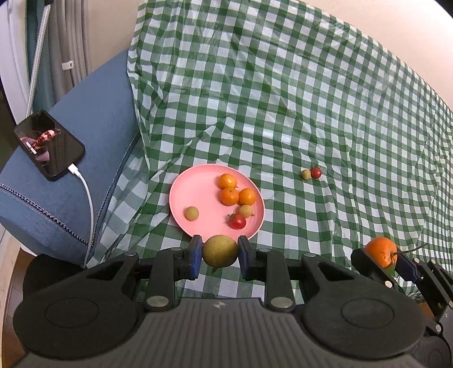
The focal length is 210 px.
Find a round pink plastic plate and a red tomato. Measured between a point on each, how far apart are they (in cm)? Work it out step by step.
Round pink plastic plate: at (195, 187), depth ≈ 45.1 cm
Red tomato: at (236, 221), depth ≈ 40.4 cm
Gap in the image plane ≈ 10.8 cm
Depth gap = 45.1 - 40.4 = 4.7 cm
Distance = √(gap in the image plane² + depth gap²) = √(10.8² + 4.7²) = 11.8 cm
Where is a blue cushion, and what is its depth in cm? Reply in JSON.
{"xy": [47, 215], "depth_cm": 20.7}
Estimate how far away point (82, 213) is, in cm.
26.2
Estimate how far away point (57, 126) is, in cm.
25.8
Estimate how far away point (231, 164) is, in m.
0.530
